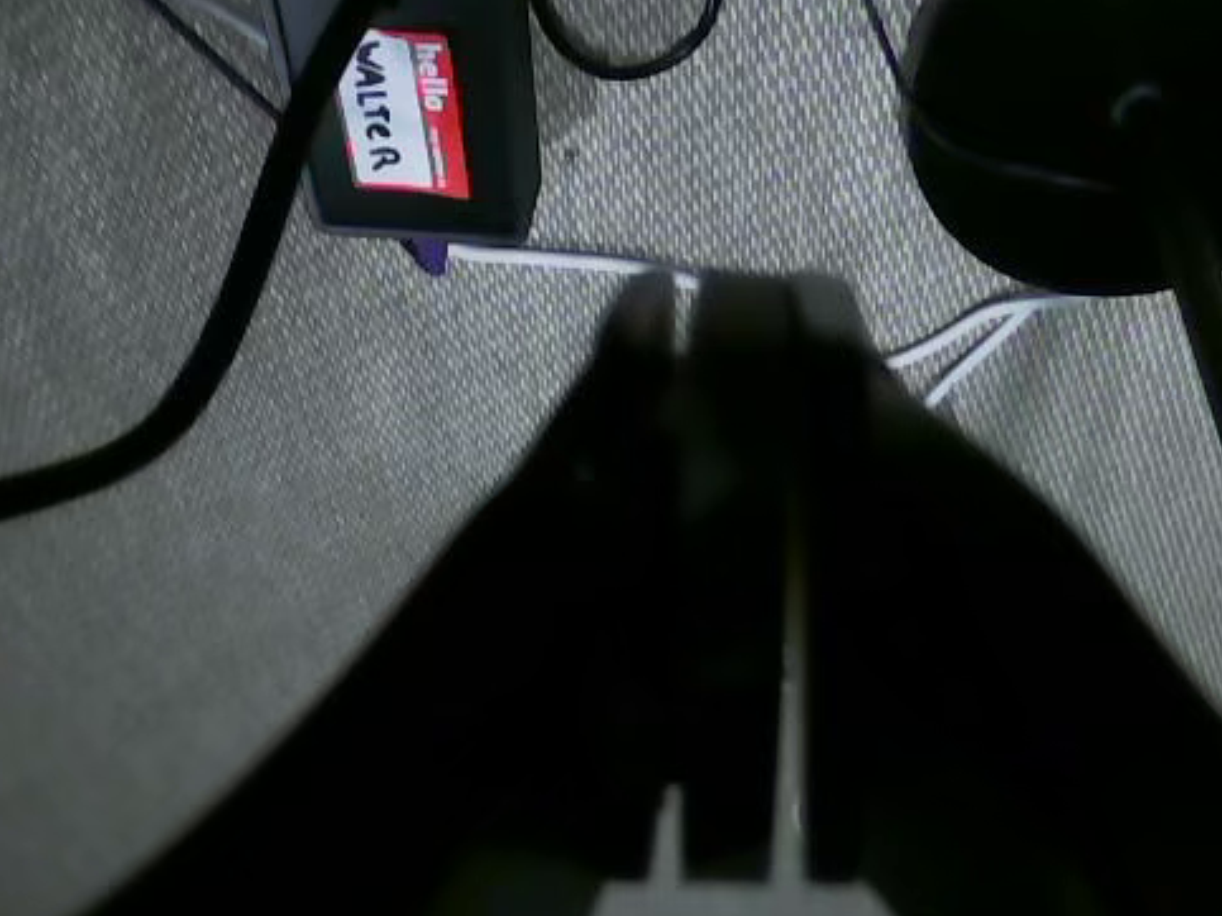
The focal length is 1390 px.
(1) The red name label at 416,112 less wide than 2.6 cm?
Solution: No.
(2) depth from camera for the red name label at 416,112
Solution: Around 0.570 m.
